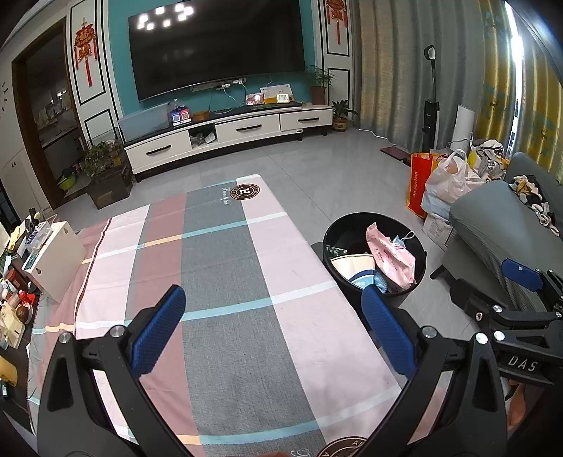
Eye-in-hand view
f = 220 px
Prompt: Along the viewing direction, how far away is point (302, 220) (meters)?
Response: It's roughly 1.147m from the lens.

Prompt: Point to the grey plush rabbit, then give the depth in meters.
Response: I can't see the grey plush rabbit here.

Prompt: Locate the striped tablecloth and estimate the distance from the camera (meters).
Response: (225, 281), 0.372m

Prompt: How far away does point (302, 347) sit from the point where this was shot (meters)?
Response: Maybe 0.272m.

